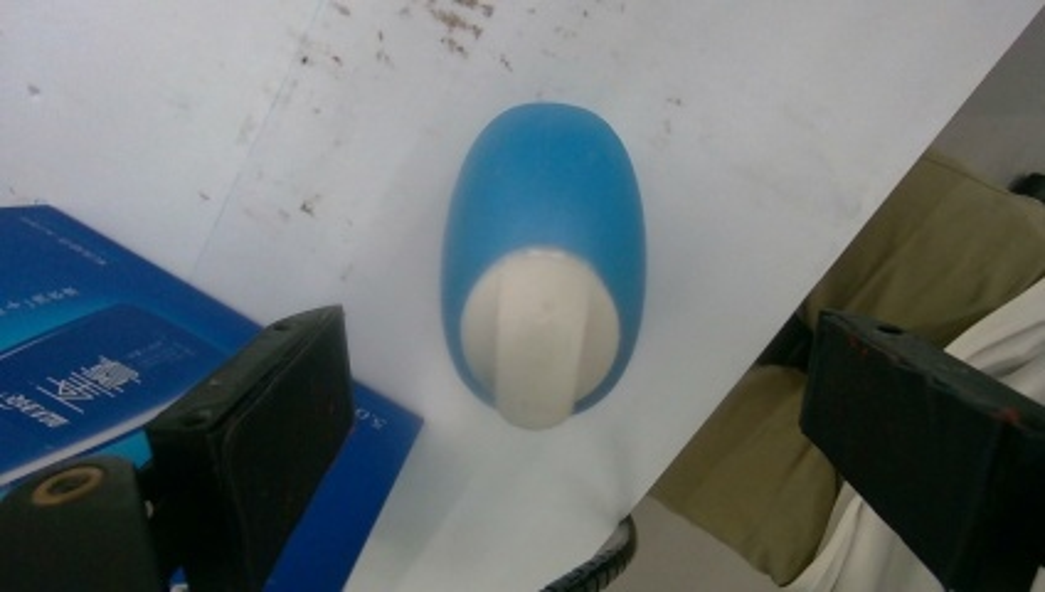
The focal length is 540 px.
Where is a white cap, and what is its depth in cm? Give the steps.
Pixel: (538, 319)
Opposite edges: (479, 380), (603, 286)
Size in pixels = √((603 − 479)² + (380 − 286)²) = 156 px
Real size ≈ 3.1 cm
Depth = focal length × real size ÷ size in pixels = 540 × 3.1 ÷ 156 = 10.7 cm
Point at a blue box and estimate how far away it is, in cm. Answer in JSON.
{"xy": [117, 336], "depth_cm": 23.4}
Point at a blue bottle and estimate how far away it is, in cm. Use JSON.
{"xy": [545, 235], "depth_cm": 11.5}
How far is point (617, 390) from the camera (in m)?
0.309
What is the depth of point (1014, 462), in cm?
6.1
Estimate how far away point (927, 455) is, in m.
0.071
